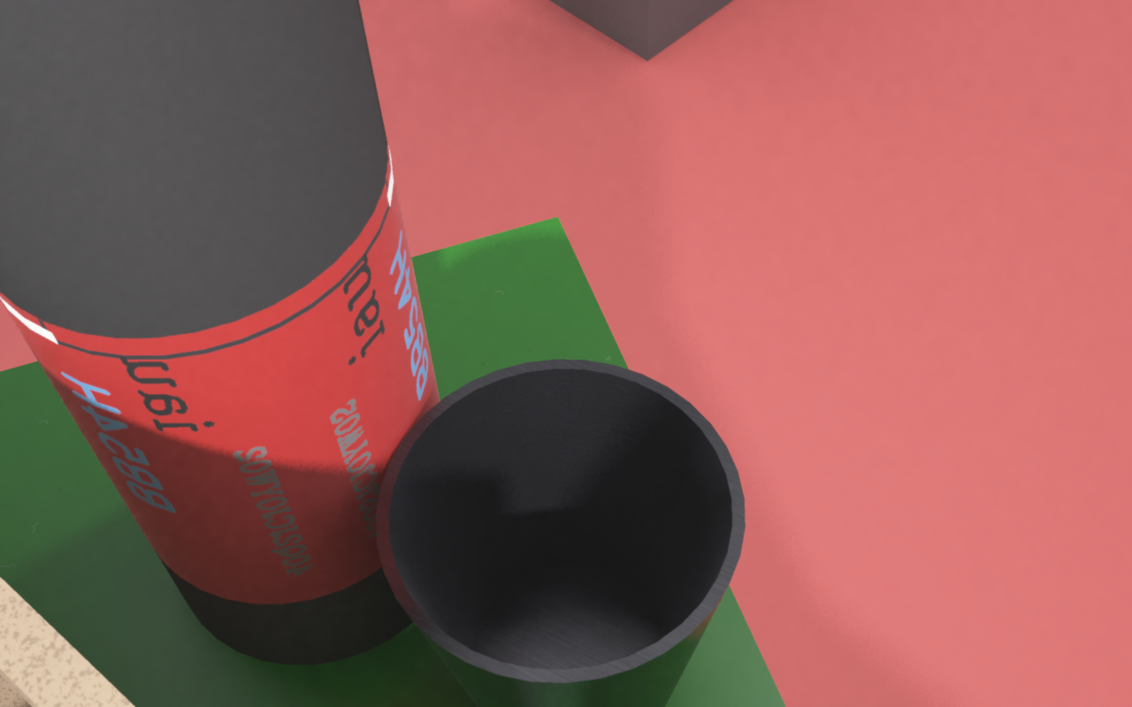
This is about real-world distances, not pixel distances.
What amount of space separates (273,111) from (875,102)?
157.1 centimetres

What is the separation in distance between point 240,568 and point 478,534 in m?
0.066

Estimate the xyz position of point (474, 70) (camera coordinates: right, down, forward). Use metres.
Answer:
(-0.125, -0.387, 1.764)

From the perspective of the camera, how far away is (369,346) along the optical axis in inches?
11.17

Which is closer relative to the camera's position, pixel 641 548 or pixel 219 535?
pixel 219 535

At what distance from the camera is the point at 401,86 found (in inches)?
68.91

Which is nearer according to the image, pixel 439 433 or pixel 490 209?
pixel 439 433

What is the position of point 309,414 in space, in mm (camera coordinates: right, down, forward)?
(-56, 13, 281)

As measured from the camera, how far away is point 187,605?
0.384 metres

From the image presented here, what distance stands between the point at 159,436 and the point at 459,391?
77mm

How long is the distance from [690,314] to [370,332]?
122.9 centimetres

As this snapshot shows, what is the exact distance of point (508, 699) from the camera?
298 mm

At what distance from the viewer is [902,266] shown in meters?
1.528

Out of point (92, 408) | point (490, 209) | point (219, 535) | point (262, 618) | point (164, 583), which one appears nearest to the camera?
point (92, 408)

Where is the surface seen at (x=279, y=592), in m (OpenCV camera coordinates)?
(-0.074, 0.062, 0.334)

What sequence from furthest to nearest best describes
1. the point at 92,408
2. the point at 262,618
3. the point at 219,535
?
the point at 262,618, the point at 219,535, the point at 92,408

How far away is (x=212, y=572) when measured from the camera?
32.9 centimetres

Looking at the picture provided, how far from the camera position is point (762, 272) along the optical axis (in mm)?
1530

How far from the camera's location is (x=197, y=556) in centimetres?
32.3

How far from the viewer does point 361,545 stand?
331 mm

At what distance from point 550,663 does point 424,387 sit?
94 mm

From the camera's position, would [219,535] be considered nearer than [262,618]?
Yes

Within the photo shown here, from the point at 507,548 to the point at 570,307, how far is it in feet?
0.355
